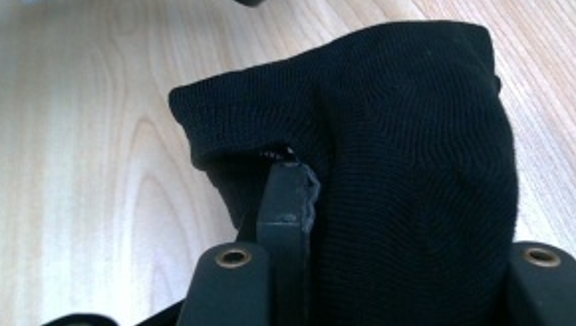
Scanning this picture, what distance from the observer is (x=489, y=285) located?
67 millimetres

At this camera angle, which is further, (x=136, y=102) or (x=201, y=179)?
(x=136, y=102)

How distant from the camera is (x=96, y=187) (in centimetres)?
18.4

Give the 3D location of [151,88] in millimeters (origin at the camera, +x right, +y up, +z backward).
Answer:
(-60, 33, -199)

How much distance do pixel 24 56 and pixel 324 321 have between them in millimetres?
224

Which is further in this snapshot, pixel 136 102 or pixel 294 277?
pixel 136 102

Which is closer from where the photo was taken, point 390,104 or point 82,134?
point 390,104

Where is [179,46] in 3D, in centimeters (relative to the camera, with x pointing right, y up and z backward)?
(-5.0, 5.4, -20.7)

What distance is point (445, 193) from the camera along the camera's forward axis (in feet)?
0.227

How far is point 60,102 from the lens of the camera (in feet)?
0.688

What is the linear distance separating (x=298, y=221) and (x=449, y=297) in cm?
2.7

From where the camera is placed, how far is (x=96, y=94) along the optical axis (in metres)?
0.206

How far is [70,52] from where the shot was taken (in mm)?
223

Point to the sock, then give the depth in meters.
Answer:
(404, 98), 0.078 meters

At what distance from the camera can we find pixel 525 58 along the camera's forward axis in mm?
160

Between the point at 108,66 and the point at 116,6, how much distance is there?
0.038 metres

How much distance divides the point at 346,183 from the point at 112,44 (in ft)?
0.600

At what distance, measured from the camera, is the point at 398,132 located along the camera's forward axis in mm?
74
